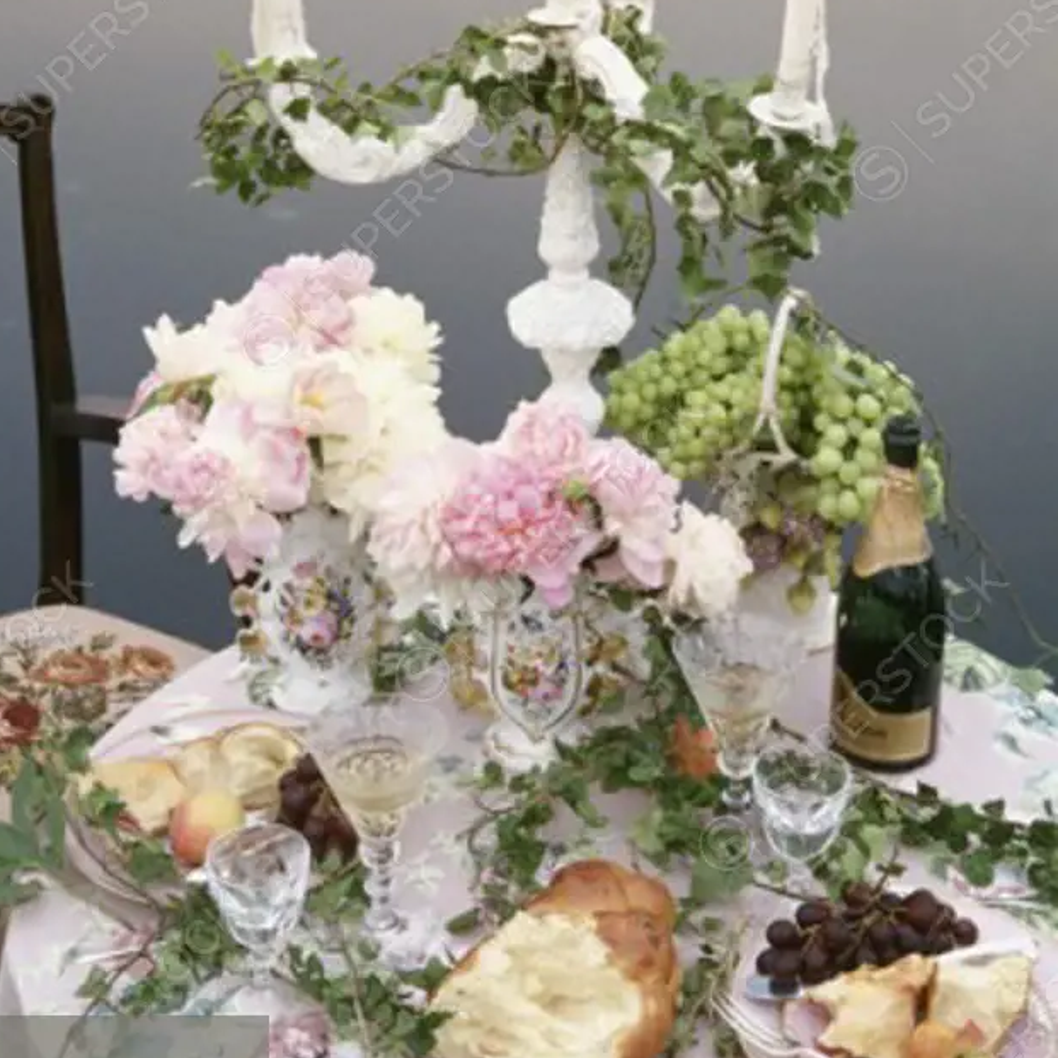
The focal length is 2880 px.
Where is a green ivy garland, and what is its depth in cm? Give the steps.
Location: (561, 115)
Opposite edges: (220, 89), (849, 193)
Size in the image = √((849 − 220)² + (193 − 89)²) = 638 px
Physical size ≈ 53.9 cm
Distance = focal length × physical size / size in the image = 2880 × 53.9 / 638 = 243.3 cm
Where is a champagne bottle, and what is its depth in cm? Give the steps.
Location: (891, 626)
Opposite edges: (885, 769), (902, 416)
Size in the image = √((902 − 885)² + (769 − 416)²) = 353 px
Physical size ≈ 29.7 cm
Distance = focal length × physical size / size in the image = 2880 × 29.7 / 353 = 242.3 cm
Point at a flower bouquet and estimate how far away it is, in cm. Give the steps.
Location: (287, 455)
Opposite edges: (276, 702), (302, 256)
Size in the image = √((302 − 276)² + (702 − 256)²) = 447 px
Physical size ≈ 35.4 cm
Distance = focal length × physical size / size in the image = 2880 × 35.4 / 447 = 228.1 cm
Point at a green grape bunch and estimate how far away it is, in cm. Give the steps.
Location: (815, 428)
Opposite edges: (636, 358), (936, 517)
Size in the image = √((936 − 636)² + (517 − 358)²) = 340 px
Physical size ≈ 28.6 cm
Distance = focal length × physical size / size in the image = 2880 × 28.6 / 340 = 242.3 cm
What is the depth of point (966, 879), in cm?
228.1
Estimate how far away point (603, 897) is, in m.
2.208
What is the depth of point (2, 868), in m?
2.316
